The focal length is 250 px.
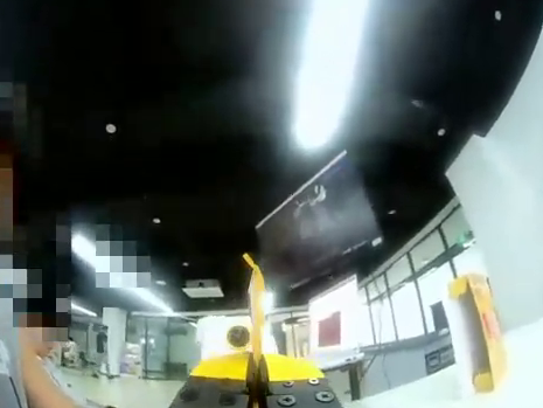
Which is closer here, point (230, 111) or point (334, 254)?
point (334, 254)

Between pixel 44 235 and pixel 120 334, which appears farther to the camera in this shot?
pixel 120 334

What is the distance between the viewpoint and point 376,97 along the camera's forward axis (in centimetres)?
205.4

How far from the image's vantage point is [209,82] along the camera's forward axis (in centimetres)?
181.9

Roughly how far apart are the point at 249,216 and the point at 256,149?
1071 mm

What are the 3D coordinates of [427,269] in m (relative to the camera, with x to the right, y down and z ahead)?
(2.819, 1.061, 3.659)

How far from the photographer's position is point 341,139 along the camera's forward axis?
2427 mm

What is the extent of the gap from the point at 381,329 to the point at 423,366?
328.7cm

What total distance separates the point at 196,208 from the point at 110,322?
3953mm

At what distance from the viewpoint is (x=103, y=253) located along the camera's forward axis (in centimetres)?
345.7

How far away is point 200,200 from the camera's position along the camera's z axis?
2899mm

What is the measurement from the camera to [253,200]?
2993mm

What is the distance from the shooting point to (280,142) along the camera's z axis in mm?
2381

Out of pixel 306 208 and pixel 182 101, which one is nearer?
pixel 306 208

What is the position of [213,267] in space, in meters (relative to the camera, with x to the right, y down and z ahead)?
(-1.011, 1.085, 4.093)

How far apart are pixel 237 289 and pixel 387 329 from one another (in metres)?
3.29

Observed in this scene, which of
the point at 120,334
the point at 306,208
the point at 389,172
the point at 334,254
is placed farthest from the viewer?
the point at 120,334

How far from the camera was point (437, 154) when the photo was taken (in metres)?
2.58

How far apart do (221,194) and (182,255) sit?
1.56 metres

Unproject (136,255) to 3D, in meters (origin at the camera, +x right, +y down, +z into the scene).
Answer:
(-2.264, 0.809, 3.622)

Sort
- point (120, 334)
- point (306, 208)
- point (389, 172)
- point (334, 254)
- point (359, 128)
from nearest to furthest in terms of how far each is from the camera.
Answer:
point (334, 254)
point (306, 208)
point (359, 128)
point (389, 172)
point (120, 334)

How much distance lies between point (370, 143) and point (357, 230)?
207.2 cm

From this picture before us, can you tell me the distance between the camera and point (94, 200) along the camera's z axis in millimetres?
2573
